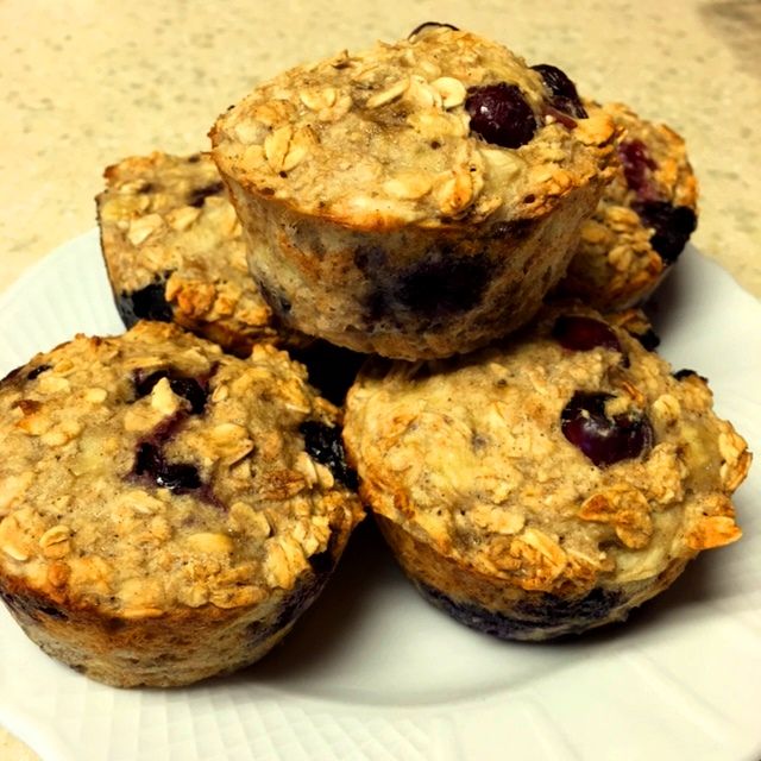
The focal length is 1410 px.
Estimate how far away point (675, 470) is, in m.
0.252
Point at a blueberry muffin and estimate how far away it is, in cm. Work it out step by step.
Location: (545, 476)
Edges: (352, 461), (741, 479)
Size in the image = √((741 - 352)² + (479 - 461)²) = 389 px
True size ≈ 7.0 cm
Distance from the camera = focal length × true size / size in the image = 1410 × 7.0 / 389 = 25.4 cm
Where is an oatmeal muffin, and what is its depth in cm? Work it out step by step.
Location: (414, 189)
Edges: (239, 214), (607, 164)
Size in the image = √((607 - 239)² + (214 - 164)²) = 371 px
True size ≈ 6.5 cm
Distance from the camera = focal length × true size / size in the image = 1410 × 6.5 / 371 = 24.7 cm
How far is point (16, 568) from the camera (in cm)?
24.0
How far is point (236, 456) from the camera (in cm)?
25.1
